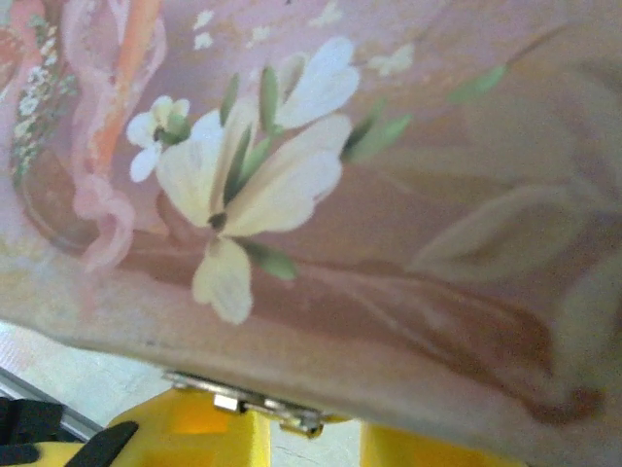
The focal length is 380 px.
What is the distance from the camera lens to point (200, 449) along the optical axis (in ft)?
0.188

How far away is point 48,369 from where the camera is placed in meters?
0.437

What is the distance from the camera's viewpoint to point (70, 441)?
1.347 feet

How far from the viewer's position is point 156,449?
56 millimetres

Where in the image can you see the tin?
(321, 195)

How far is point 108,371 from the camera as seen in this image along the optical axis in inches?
14.69
